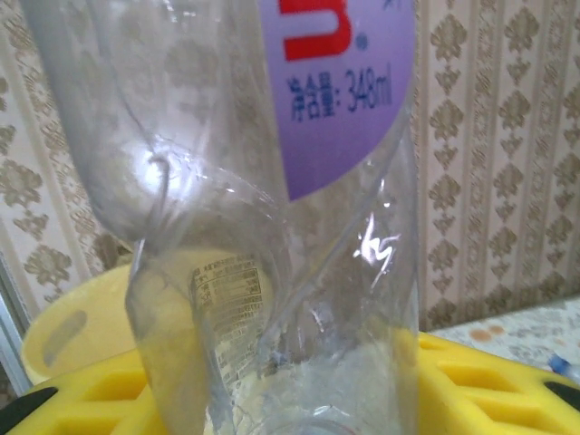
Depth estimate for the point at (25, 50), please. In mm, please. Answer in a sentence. The depth of the point at (25, 50) is 472 millimeters.
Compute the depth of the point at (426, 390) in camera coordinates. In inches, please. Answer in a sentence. The depth of the point at (426, 390) is 2.6 inches.
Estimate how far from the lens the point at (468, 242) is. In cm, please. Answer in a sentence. The point at (468, 242) appears at a camera distance of 72.4 centimeters.
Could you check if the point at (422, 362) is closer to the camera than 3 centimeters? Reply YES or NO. NO.
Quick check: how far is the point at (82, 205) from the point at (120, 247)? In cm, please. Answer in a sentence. Between the point at (82, 205) and the point at (120, 247), the distance is 8.8 centimeters.
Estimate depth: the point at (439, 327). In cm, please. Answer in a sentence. The point at (439, 327) lies at roughly 77.5 centimeters from the camera.
